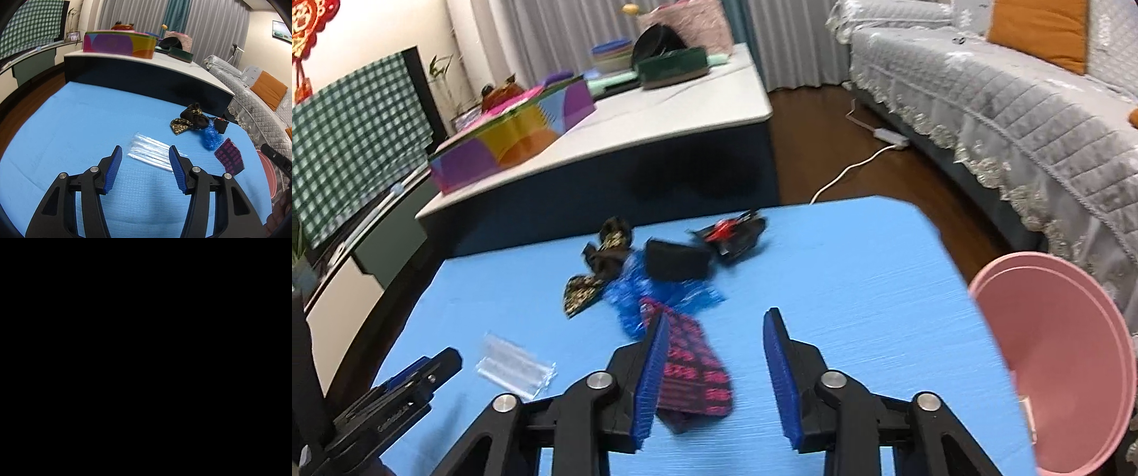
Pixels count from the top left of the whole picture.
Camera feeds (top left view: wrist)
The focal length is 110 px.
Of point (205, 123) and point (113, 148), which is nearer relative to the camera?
point (113, 148)

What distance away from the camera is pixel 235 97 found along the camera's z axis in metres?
0.787

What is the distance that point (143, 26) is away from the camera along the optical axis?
1.478 meters

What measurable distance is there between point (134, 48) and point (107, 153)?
280 mm

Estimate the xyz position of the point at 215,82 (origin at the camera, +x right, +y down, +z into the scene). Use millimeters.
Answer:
(221, -116, 297)

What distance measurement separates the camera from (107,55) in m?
0.263

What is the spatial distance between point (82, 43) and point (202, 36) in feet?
6.633

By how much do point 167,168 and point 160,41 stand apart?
2.496 feet

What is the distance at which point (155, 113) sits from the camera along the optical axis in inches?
10.61

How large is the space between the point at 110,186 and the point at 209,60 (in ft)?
6.123

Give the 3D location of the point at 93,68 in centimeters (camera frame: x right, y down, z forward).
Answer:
(-15.7, -15.2, 28.4)

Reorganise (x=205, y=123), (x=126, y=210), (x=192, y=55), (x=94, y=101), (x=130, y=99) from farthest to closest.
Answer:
(x=192, y=55) → (x=130, y=99) → (x=94, y=101) → (x=205, y=123) → (x=126, y=210)

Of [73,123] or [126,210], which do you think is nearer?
[126,210]

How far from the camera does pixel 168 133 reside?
228mm

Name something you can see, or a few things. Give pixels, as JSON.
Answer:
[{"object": "clear wrapper", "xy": [151, 149]}]

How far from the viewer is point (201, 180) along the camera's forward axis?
6.2cm

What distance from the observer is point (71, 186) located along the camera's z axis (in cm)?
5.9

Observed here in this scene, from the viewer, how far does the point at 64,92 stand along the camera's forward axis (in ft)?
0.858
